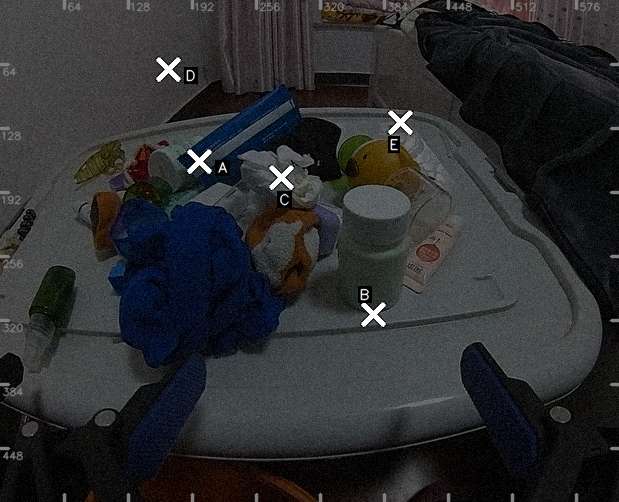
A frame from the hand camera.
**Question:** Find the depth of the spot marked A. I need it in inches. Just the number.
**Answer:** 10.4

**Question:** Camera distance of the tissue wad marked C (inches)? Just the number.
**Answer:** 7.6

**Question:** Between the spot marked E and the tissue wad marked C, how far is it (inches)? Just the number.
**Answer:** 12.4

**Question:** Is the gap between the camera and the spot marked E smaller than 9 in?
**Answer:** no

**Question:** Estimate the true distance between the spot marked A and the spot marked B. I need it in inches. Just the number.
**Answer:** 7.8

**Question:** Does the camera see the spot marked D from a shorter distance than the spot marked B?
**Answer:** no

